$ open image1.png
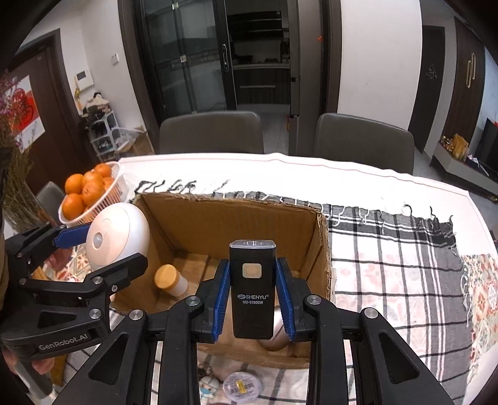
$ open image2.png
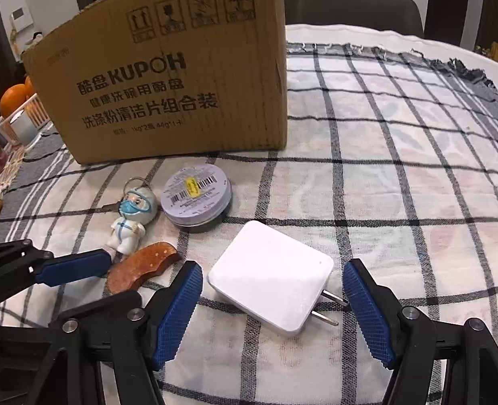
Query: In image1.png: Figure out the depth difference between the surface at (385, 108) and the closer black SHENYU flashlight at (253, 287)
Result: Approximately 80.7 cm.
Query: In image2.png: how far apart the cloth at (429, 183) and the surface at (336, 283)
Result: Approximately 11.5 cm.
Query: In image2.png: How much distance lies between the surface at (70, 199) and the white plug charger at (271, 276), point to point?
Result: Approximately 22.3 cm.
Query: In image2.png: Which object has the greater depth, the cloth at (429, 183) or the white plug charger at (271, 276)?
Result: The cloth.
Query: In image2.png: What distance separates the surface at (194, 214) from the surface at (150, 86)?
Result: Approximately 9.9 cm.
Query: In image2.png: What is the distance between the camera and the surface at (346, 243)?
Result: Approximately 14.4 cm.
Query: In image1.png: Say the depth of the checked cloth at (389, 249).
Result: Approximately 30.0 cm.
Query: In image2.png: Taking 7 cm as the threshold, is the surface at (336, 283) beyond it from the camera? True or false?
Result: True.
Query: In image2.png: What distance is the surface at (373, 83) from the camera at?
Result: Approximately 26.1 cm.
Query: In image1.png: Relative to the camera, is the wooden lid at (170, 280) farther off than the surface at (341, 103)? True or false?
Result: False.
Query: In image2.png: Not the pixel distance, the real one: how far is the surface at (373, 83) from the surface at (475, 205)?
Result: Approximately 19.9 cm.
